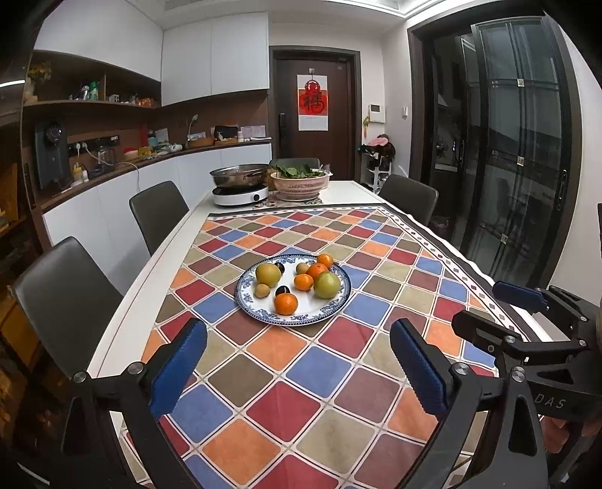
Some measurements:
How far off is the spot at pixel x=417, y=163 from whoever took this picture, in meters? 1.776 meters
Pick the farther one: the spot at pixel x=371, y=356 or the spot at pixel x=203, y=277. The spot at pixel x=203, y=277
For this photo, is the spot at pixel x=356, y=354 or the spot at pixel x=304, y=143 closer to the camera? The spot at pixel x=356, y=354
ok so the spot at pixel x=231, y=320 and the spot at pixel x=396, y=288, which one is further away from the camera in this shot The spot at pixel x=396, y=288
